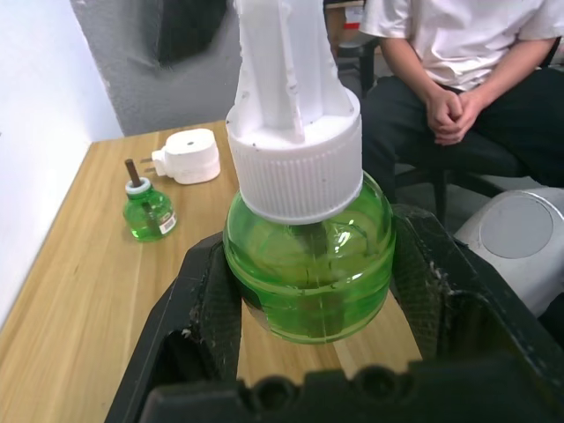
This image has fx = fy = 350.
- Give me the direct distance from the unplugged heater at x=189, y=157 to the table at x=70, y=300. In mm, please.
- 178 mm
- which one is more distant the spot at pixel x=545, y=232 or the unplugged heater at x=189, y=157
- the unplugged heater at x=189, y=157
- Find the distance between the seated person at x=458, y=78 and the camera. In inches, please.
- 33.6 in
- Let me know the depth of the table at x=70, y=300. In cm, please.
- 27.9 cm
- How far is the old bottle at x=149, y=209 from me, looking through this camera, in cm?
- 31.4 cm
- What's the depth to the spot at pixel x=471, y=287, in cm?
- 6.3 cm
